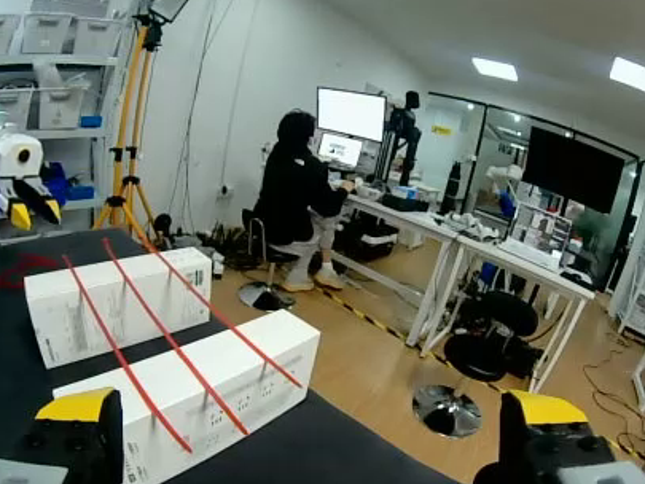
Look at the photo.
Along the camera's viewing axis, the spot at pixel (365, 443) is 0.346 m out.
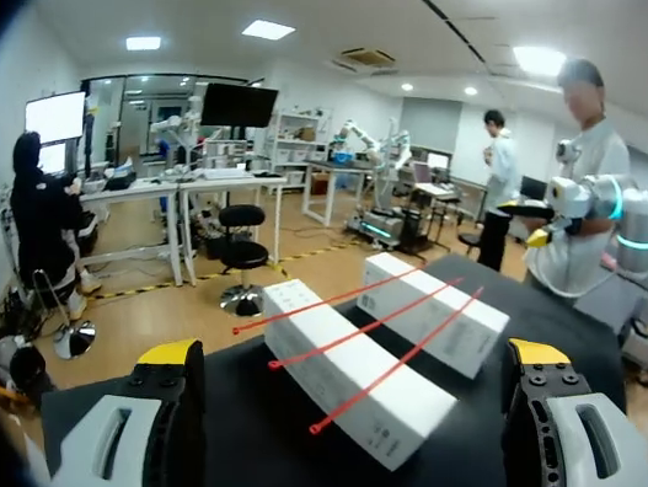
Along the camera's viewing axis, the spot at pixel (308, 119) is 4.646 m out.
